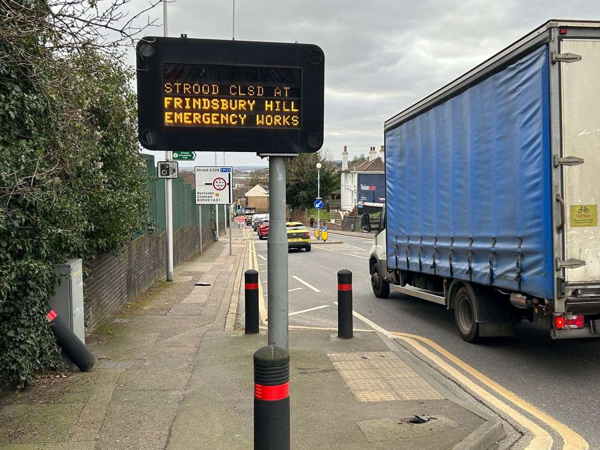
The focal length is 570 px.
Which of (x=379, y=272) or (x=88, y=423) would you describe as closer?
(x=88, y=423)

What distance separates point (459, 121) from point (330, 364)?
3980 mm

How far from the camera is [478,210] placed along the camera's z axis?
776 cm

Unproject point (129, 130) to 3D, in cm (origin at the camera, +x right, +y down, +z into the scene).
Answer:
(-286, -159, 951)

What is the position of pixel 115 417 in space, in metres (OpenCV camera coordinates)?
(-1.67, 1.74, 5.13)

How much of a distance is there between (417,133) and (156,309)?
5853mm

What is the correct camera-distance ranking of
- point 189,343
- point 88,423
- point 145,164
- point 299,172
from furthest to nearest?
point 299,172 > point 145,164 > point 189,343 > point 88,423

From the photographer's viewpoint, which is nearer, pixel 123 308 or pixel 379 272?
pixel 123 308

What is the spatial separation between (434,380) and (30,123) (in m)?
5.02

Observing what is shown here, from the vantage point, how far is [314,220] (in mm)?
69881

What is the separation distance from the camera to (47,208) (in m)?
5.45

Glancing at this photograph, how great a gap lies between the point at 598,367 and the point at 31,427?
6.27 meters

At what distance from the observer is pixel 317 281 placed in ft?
53.9

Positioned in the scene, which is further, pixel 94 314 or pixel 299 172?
pixel 299 172

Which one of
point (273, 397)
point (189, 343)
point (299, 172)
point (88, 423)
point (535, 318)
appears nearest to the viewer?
point (273, 397)

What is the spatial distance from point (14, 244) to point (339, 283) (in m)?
4.50

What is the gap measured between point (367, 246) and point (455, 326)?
26245mm

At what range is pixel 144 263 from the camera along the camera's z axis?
43.8 feet

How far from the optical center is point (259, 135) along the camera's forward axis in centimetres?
498

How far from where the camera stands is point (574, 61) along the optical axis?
6.02 meters

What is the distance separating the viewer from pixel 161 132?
4801mm

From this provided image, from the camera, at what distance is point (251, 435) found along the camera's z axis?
185 inches

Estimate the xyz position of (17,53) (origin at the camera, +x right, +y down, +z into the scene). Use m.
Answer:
(-2.46, -1.49, 4.95)
